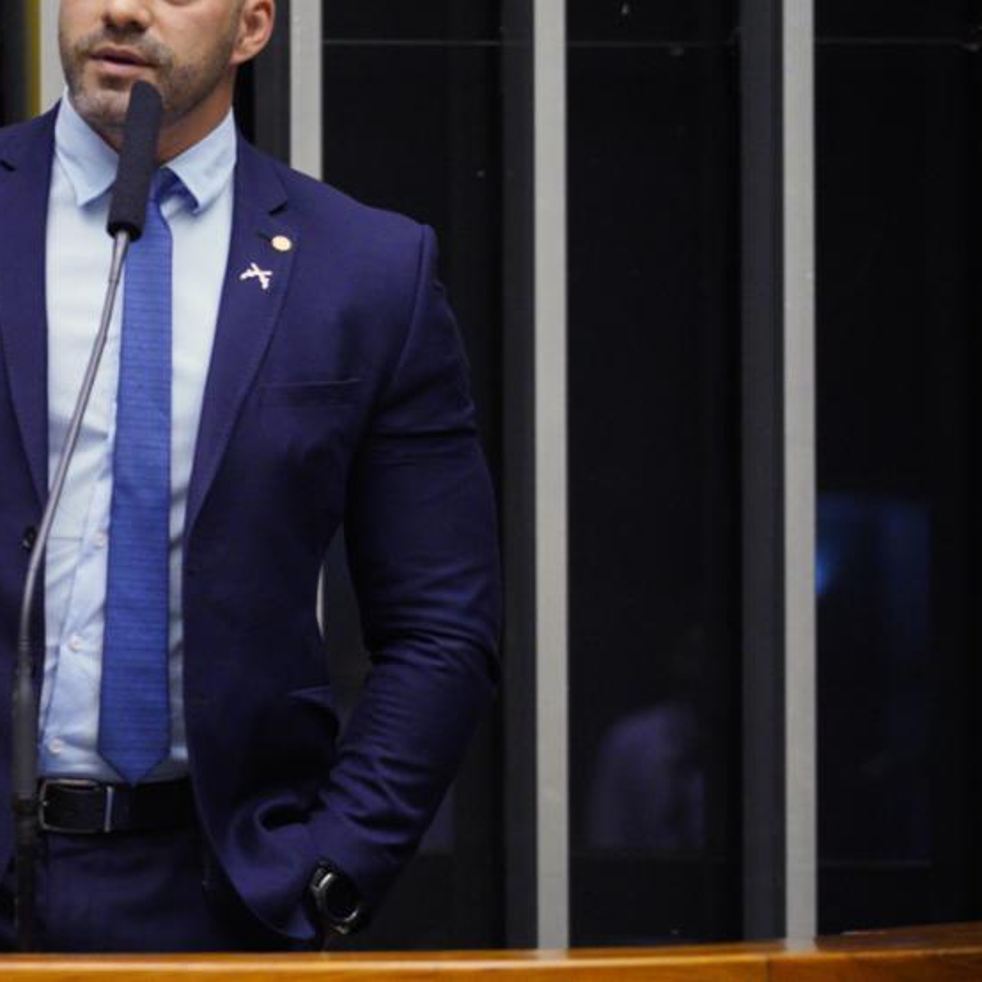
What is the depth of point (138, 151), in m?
4.566
